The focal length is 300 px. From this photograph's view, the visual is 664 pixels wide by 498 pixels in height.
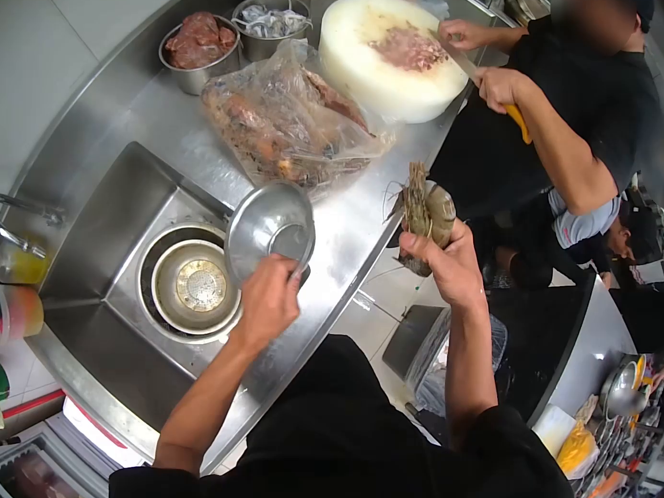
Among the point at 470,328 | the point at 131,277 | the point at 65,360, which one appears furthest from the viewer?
the point at 131,277

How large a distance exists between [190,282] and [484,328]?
789mm

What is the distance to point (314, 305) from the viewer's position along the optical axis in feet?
1.822

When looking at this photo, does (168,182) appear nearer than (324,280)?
No

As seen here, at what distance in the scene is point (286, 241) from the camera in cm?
50.1

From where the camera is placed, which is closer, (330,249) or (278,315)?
(278,315)

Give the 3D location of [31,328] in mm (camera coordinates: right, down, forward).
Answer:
(-661, 199, 380)

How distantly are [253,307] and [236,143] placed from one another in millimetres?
271

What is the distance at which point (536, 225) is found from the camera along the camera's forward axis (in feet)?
3.304

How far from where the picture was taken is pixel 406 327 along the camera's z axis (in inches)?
49.35

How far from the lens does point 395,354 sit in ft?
4.057

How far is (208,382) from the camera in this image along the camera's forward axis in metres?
0.340

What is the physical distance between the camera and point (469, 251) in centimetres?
29.0

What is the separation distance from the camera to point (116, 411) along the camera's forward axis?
17.08 inches

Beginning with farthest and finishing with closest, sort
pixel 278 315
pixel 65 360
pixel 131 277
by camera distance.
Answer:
1. pixel 131 277
2. pixel 65 360
3. pixel 278 315

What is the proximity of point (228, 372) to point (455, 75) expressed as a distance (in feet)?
2.353

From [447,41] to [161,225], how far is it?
37.39 inches

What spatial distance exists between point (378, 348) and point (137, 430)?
3.520 ft

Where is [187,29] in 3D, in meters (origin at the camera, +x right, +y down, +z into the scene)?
(-0.277, -0.452, 0.423)

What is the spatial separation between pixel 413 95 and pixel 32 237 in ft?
2.798

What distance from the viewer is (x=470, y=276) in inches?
10.96

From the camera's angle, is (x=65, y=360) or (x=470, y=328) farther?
(x=65, y=360)

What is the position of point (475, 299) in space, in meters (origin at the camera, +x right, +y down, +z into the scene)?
(0.154, 0.054, 0.285)
